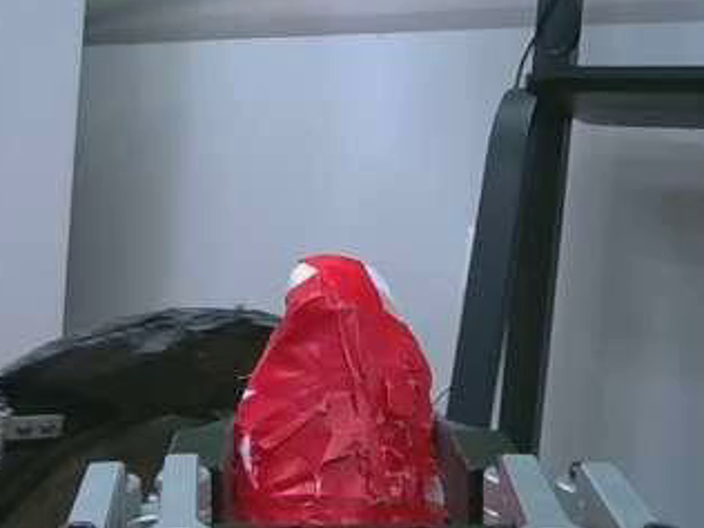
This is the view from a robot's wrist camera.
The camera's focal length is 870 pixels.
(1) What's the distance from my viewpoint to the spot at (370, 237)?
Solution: about 120.1cm
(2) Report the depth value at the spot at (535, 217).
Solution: about 94.6cm
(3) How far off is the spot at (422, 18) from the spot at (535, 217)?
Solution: about 35.8cm
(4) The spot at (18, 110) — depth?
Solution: about 104.4cm
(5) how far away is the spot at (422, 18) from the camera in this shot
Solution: about 115.2cm
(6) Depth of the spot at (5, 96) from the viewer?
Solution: about 102.4cm
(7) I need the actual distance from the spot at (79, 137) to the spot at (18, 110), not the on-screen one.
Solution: about 42.7cm
